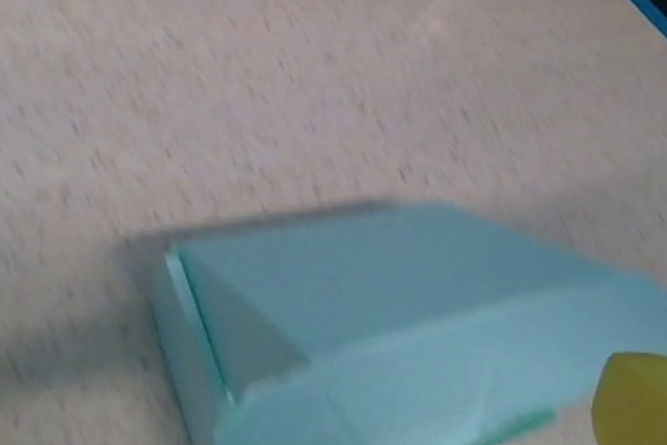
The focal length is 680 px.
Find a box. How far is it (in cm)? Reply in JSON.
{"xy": [391, 365], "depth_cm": 19.2}
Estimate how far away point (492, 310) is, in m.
0.222
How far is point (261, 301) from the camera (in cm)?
22.8
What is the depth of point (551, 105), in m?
0.503
